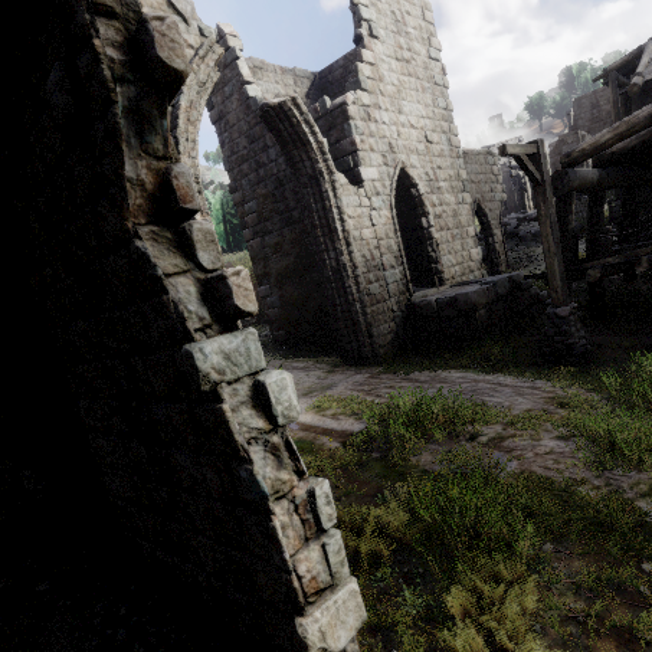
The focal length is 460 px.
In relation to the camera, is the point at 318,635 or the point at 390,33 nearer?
the point at 318,635

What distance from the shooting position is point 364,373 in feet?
37.1

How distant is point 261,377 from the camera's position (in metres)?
3.36

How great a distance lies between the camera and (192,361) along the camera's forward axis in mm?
3200

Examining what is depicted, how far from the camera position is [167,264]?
3472 millimetres

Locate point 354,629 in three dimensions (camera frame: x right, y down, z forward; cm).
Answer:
(22, 227, 335)

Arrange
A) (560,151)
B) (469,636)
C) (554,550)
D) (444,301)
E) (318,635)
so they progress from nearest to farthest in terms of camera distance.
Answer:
(318,635) → (469,636) → (554,550) → (444,301) → (560,151)

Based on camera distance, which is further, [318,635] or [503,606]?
[503,606]

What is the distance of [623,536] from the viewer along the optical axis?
171 inches

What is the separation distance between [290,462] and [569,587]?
2911 mm

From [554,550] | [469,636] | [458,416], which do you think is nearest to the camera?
[469,636]

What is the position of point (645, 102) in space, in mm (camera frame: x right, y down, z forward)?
(15214, -10617, 20900)

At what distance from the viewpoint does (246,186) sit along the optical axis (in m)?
16.5

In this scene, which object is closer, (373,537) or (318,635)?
(318,635)

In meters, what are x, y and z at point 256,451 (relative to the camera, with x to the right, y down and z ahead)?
(-0.46, 0.86, 3.20)

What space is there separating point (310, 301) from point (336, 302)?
143 inches

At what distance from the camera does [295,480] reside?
129 inches

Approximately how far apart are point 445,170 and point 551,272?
7621 mm

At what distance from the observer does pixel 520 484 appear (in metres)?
5.37

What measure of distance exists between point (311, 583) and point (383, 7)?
16227 mm

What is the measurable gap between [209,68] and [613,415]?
9.85 metres

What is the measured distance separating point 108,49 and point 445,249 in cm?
1348

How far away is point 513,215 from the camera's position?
31.8 metres
